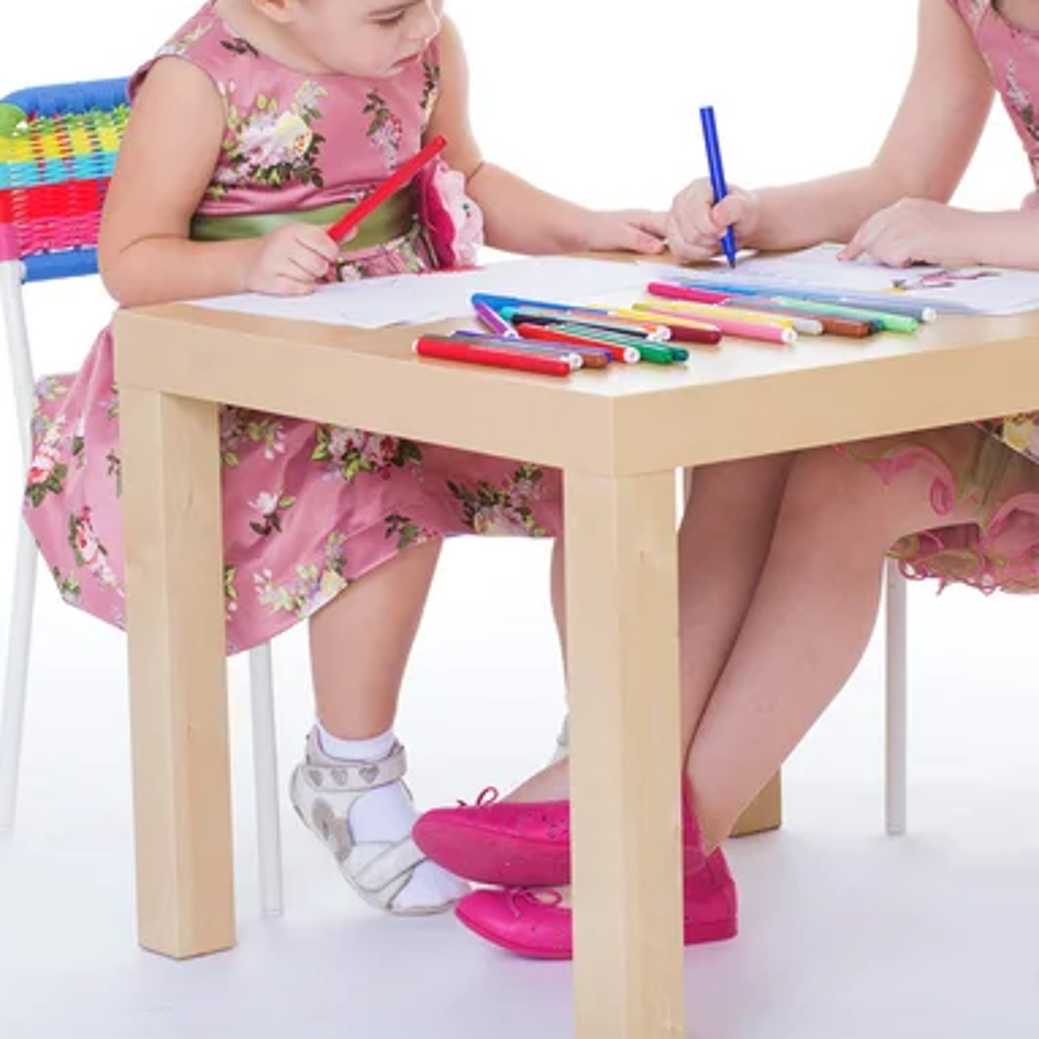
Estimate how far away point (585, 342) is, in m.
2.848
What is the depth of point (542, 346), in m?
2.798
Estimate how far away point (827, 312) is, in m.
2.896
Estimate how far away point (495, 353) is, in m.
2.804
